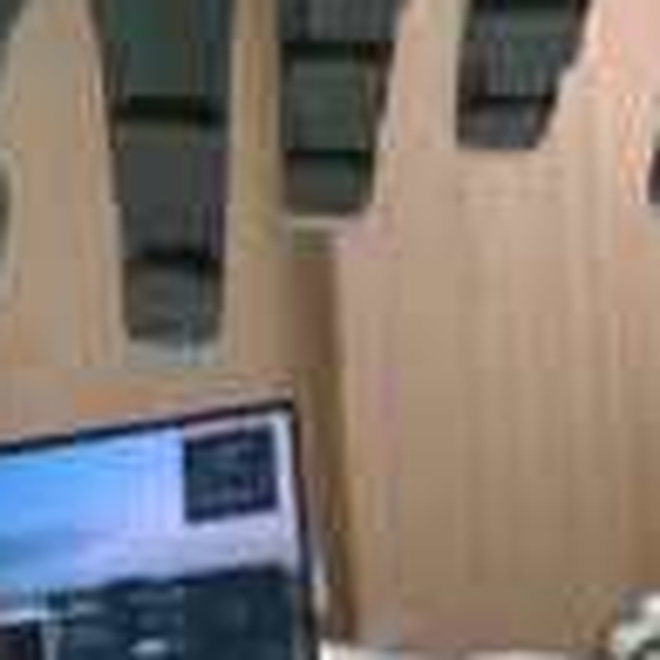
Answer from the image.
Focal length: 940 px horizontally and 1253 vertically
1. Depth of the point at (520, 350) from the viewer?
It's roughly 2638mm from the lens.
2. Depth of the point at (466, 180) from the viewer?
It's roughly 2655mm from the lens.
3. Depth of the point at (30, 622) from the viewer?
It's roughly 1006mm from the lens.
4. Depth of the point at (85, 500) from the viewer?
It's roughly 1031mm from the lens.
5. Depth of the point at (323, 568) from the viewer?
It's roughly 2615mm from the lens.
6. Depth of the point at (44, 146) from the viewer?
It's roughly 2562mm from the lens.
